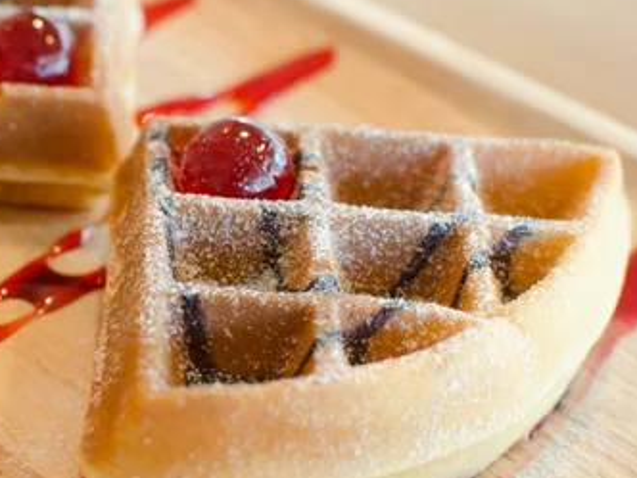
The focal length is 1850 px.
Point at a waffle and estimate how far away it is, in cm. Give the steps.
Pixel: (340, 327)
Edges: (83, 442), (624, 208)
Apparent size = sqrt((624 - 83)**2 + (442 - 208)**2) = 589 px
Real size ~ 9.8 cm
Depth = focal length * real size / apparent size = 1850 * 9.8 / 589 = 30.8 cm
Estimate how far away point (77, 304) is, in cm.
34.9
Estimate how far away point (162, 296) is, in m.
0.31
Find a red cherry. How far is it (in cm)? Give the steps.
Pixel: (236, 162)
Edges: (181, 158), (292, 166)
Apparent size = sqrt((292 - 181)**2 + (166 - 158)**2) = 111 px
Real size ~ 2.0 cm
Depth = focal length * real size / apparent size = 1850 * 2.0 / 111 = 33.3 cm
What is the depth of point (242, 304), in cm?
30.6
